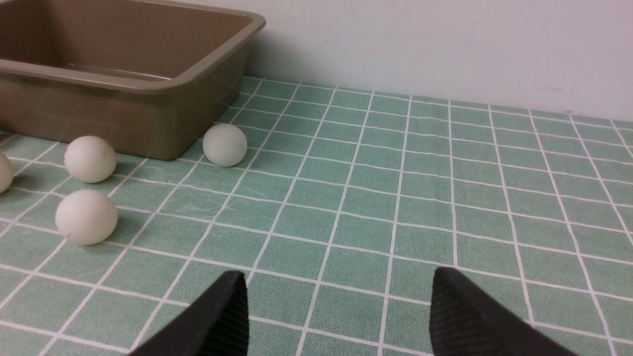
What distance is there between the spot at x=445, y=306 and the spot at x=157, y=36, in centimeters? 56.5 centimeters
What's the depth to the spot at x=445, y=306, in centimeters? 10.6 centimeters
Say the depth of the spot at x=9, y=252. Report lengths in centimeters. 33.1 centimeters
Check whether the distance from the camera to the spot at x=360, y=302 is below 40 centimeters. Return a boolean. true
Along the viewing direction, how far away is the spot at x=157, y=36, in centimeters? 56.9 centimeters
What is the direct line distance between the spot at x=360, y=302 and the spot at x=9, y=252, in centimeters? 26.0 centimeters
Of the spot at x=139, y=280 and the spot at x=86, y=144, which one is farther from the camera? the spot at x=86, y=144
